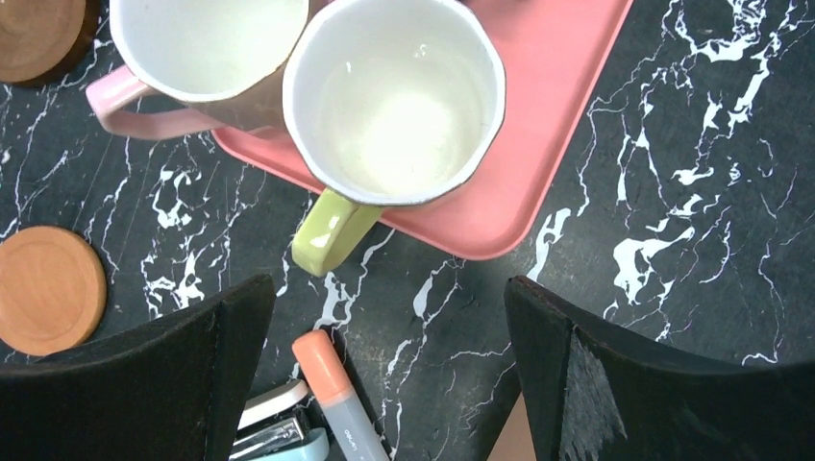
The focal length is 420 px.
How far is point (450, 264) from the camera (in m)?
0.264
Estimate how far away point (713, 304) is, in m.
0.247
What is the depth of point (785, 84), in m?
0.244
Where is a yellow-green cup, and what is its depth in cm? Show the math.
Pixel: (393, 101)
Endpoints: (292, 137), (493, 137)
Size in pixels = 493 - 292 = 201 px
Actual size ≈ 7.3 cm
Depth = focal length * actual size / size in pixels = 420 * 7.3 / 201 = 15.3 cm
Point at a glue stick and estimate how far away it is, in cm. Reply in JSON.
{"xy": [332, 389], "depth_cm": 25.4}
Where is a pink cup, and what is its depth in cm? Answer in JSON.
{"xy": [206, 43], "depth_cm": 17.6}
